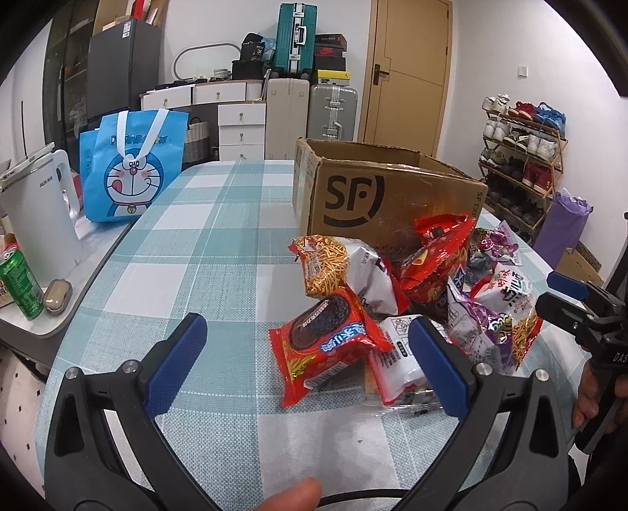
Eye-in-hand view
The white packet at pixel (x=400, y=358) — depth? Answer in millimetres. 117 mm
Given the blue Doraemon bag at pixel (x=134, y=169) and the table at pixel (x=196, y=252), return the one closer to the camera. the table
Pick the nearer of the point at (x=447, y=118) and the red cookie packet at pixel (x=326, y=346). the red cookie packet at pixel (x=326, y=346)
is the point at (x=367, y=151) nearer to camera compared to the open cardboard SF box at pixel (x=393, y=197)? no
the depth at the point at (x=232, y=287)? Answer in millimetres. 210 mm
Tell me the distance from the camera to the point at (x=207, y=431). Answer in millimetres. 103 mm
